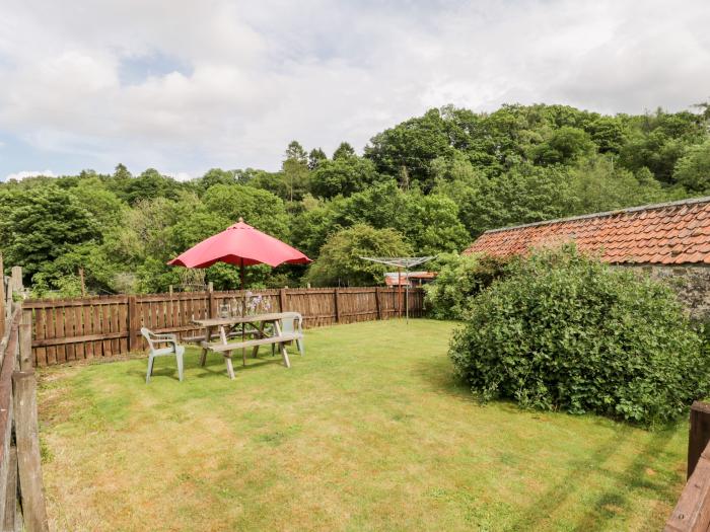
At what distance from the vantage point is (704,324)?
6.80 m

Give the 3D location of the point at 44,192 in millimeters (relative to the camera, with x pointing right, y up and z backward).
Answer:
(-27405, 6527, -34531)

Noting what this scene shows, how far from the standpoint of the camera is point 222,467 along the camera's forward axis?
3629 millimetres

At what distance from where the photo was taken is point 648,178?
30.6 metres

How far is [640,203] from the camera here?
2644cm

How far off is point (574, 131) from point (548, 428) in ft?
140

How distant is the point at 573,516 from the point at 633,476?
1006 millimetres

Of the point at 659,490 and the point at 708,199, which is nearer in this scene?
the point at 659,490

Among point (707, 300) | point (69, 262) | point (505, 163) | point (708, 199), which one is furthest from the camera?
point (505, 163)

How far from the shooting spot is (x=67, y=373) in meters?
7.26

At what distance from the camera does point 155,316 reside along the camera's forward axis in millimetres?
9344

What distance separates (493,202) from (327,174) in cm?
2324

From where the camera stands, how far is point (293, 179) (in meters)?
49.0

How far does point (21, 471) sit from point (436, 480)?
9.68ft

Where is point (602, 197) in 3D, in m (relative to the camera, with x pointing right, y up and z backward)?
(16.95, 4.72, -26.78)

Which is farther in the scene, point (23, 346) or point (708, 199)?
point (708, 199)

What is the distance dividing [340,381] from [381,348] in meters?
2.86

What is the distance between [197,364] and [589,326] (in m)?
6.79

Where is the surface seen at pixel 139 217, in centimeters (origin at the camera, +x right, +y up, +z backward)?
(-1819, 411, -3306)

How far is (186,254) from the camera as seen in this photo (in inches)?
288

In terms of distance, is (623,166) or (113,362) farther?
(623,166)

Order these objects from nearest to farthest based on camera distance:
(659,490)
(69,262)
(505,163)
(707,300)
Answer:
(659,490), (707,300), (69,262), (505,163)

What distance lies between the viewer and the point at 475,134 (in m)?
48.2
